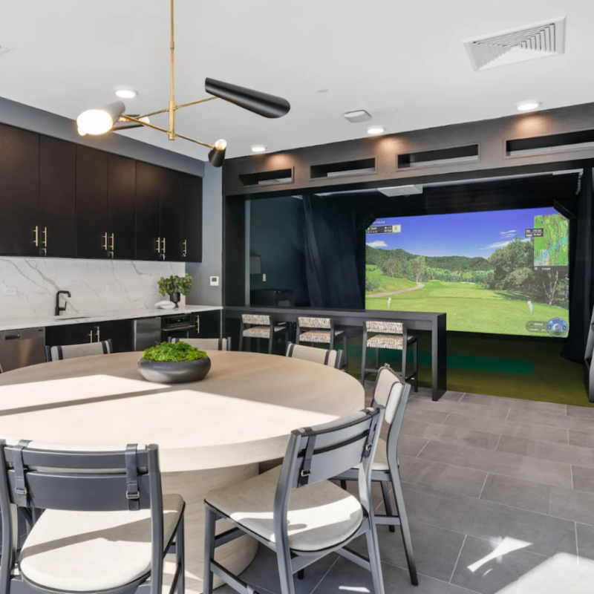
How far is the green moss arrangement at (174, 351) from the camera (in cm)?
218.0
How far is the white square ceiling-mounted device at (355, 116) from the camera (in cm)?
416.8
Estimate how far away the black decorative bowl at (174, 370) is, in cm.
211.3
